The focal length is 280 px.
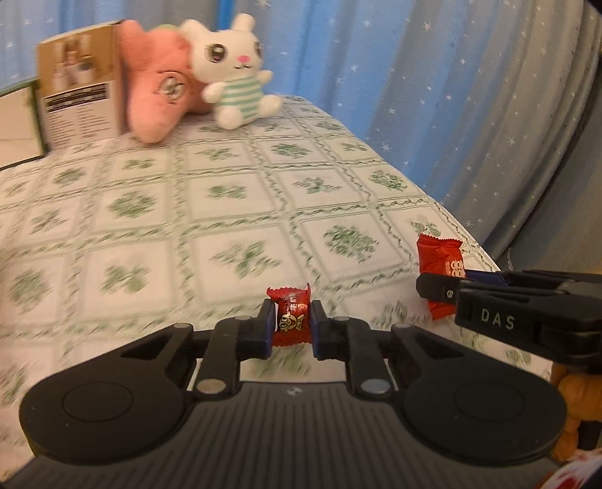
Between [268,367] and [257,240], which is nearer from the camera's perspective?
[268,367]

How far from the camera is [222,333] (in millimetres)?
86

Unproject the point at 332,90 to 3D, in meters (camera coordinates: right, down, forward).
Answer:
(0.089, -0.360, 0.610)

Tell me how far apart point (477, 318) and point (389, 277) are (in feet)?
0.34

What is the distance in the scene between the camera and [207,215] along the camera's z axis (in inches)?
9.37

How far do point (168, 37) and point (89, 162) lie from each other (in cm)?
20.7

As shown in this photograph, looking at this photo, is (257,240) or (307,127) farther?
(307,127)

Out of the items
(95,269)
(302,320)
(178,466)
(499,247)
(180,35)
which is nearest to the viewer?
(178,466)

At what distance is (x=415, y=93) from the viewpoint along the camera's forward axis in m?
0.60

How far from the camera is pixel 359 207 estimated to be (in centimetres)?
28.1

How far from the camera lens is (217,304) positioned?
0.18m

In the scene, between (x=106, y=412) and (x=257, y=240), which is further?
(x=257, y=240)

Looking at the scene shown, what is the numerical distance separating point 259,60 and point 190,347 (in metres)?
0.39

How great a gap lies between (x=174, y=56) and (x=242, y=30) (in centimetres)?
10.5

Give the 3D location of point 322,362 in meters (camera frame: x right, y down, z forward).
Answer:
(0.016, 0.075, 0.160)

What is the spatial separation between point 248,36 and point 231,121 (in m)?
0.13

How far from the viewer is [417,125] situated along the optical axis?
0.66 meters

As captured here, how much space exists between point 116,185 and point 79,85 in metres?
0.18

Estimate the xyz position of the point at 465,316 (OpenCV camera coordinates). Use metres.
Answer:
(0.089, 0.040, 0.124)

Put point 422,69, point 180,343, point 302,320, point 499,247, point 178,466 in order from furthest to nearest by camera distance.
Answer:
point 499,247, point 422,69, point 302,320, point 180,343, point 178,466

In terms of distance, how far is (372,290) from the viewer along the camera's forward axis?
207 mm

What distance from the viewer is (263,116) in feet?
1.28

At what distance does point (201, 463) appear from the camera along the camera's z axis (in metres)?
0.04
